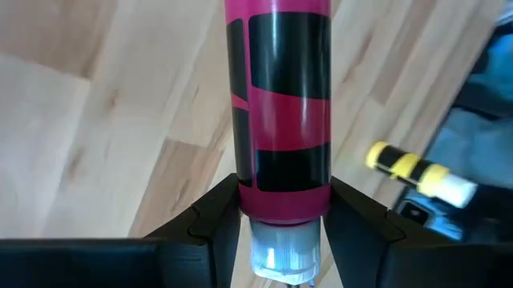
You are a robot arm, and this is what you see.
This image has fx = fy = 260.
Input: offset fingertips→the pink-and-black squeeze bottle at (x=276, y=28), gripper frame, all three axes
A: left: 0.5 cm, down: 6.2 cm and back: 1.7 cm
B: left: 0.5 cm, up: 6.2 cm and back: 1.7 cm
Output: B
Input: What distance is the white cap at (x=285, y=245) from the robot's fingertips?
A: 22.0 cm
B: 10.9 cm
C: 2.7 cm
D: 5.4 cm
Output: C
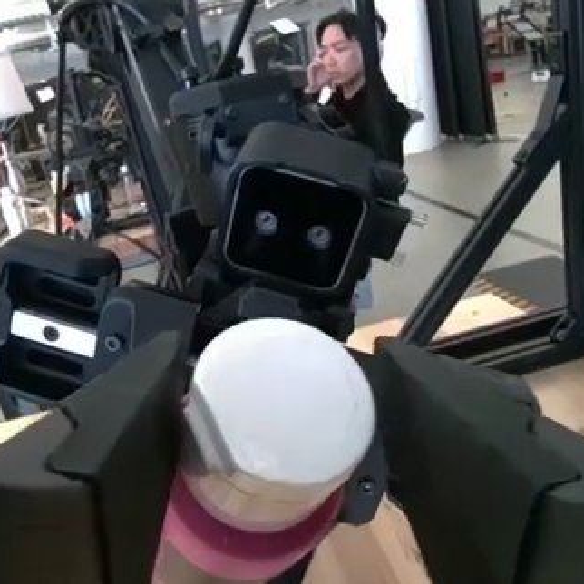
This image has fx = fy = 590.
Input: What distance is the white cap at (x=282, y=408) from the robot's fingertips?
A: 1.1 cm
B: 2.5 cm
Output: B
